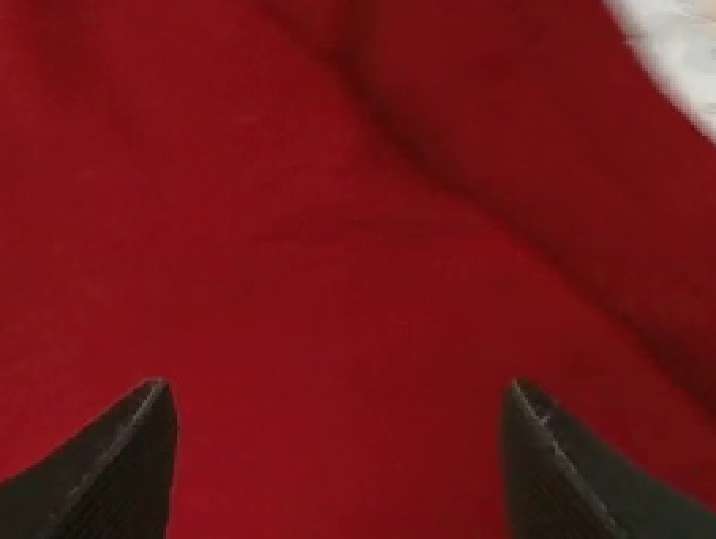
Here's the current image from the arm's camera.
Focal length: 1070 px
[request] Need depth of the point at 662,417 from the camera. Report lengths in cm. Digits only.
[reply] 21
[request] How long would a straight line from the point at 224,281 to the point at 662,417 be, in cm? Digits only.
[reply] 10
[request] Guess how far the point at 347,428 is from the lens. Report lengths in cm. Digits only.
[reply] 23
[request] In this picture, how far from the camera is the point at 567,102, in cm? Digits only.
[reply] 21
[request] From the camera, how far is the point at 224,281, in cm? Digits only.
[reply] 24
[request] how far is it the point at 319,249 to the point at 567,102
Report lengths in cm. Digits only.
[reply] 6
